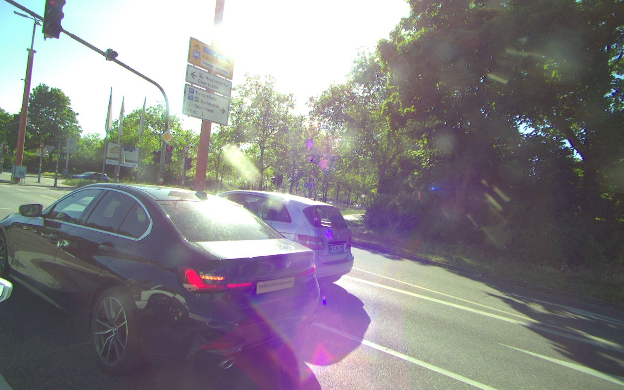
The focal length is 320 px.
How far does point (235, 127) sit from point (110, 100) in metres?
12.7

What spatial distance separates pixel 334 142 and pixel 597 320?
90.9 ft

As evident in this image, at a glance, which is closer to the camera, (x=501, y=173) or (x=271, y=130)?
(x=501, y=173)

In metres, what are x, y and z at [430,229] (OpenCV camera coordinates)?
(5.54, 1.16, 15.18)

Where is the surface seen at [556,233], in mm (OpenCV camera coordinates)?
(8540, 994, 11281)

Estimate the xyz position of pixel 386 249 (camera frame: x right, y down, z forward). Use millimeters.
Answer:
(2907, 1730, 12687)

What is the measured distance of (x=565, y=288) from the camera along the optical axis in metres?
8.65

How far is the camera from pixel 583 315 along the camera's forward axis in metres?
6.64

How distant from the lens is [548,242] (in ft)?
36.9

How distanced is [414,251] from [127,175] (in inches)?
2800

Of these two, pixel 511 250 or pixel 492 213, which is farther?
pixel 492 213

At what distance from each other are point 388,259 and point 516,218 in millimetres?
5723

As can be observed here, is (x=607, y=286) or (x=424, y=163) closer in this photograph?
(x=607, y=286)

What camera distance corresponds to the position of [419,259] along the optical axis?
1146 centimetres

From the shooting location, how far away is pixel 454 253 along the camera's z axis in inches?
490

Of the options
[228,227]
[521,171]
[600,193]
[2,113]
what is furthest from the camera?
[2,113]

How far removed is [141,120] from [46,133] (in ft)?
107

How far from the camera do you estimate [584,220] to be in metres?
11.5

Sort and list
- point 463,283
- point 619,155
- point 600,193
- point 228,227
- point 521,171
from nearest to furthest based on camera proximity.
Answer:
point 228,227 → point 463,283 → point 619,155 → point 600,193 → point 521,171

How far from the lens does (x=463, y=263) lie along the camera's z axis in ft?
35.6

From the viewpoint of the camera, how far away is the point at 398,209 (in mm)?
16604

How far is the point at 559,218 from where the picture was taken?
42.4 feet

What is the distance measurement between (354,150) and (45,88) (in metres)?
55.6
